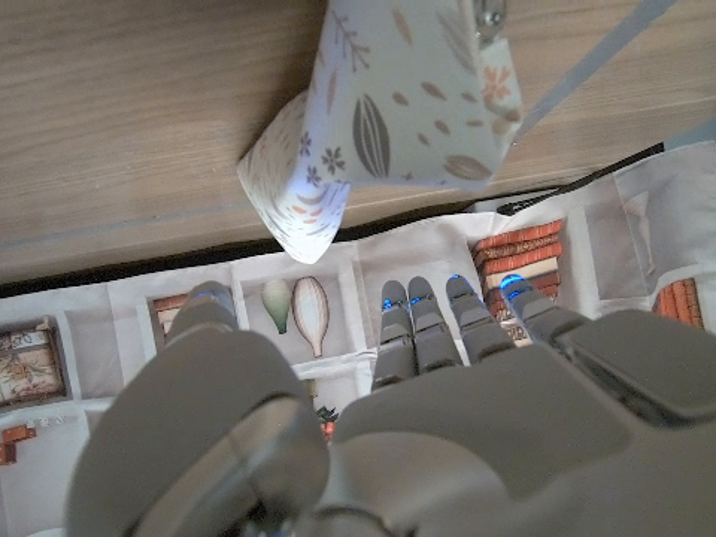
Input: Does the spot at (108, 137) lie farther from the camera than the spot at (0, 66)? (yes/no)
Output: yes
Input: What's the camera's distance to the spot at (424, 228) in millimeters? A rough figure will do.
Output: Approximately 519 millimeters.
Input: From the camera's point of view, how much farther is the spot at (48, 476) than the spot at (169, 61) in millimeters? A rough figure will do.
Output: 415 millimeters behind.
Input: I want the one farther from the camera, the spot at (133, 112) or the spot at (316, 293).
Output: I'd go with the spot at (316, 293).
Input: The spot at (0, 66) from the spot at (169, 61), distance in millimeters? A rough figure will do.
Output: Roughly 56 millimeters.
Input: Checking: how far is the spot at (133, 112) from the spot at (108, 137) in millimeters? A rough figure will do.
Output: The distance is about 32 millimeters.
